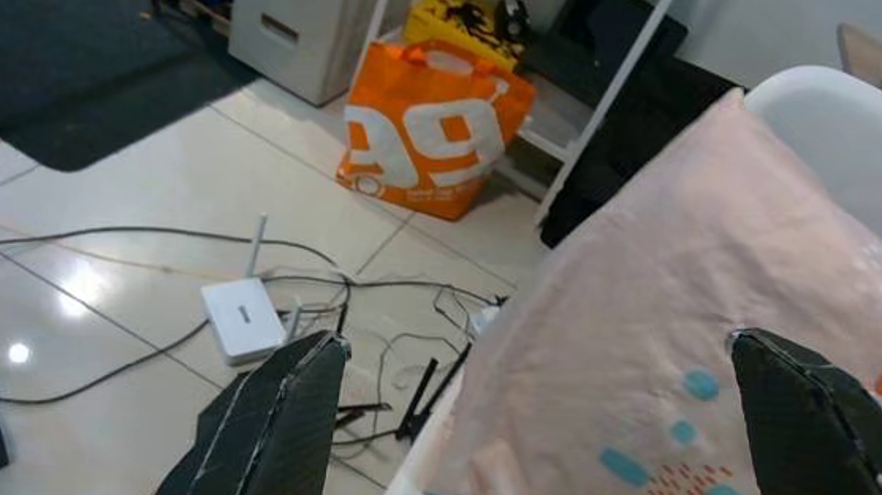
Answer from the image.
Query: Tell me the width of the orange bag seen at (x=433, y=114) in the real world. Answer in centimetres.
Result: 33.3 cm
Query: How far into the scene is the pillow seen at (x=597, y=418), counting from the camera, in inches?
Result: 18.9 in
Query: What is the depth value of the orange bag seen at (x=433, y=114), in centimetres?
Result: 128.7 cm
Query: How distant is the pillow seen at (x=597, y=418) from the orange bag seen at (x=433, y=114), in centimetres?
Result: 94.0 cm
